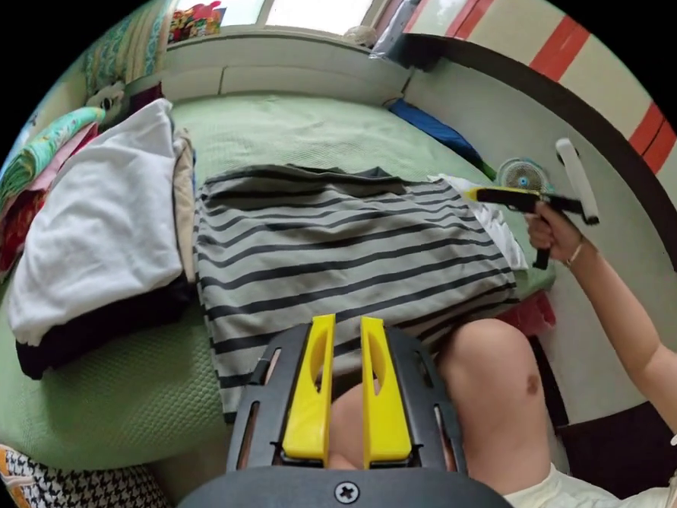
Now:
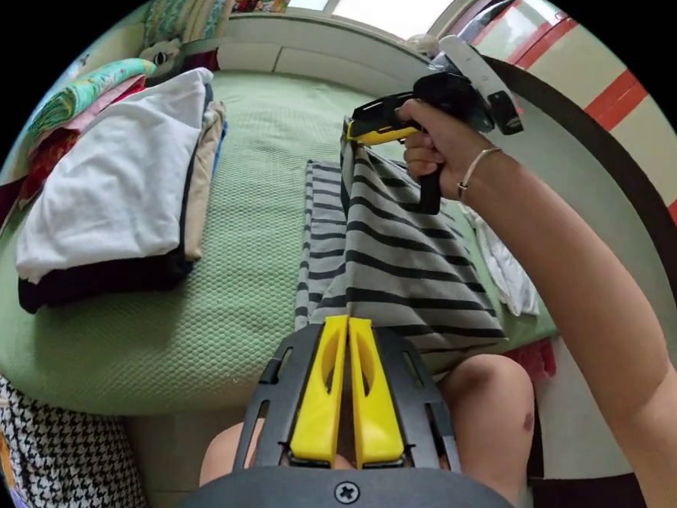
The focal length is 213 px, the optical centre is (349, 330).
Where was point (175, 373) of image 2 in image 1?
[203, 402]
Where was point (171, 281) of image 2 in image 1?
[178, 311]
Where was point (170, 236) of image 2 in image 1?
[173, 264]
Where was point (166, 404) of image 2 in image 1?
[200, 435]
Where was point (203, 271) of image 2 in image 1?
[208, 295]
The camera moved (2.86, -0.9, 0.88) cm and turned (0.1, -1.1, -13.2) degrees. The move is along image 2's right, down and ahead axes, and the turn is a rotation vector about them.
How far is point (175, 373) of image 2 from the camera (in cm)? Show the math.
In image 1: (203, 402)
Lens distortion: too large to triangulate
Depth ≈ 21.2 cm
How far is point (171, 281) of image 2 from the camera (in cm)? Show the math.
In image 1: (178, 311)
Lens distortion: too large to triangulate
Depth ≈ 21.2 cm
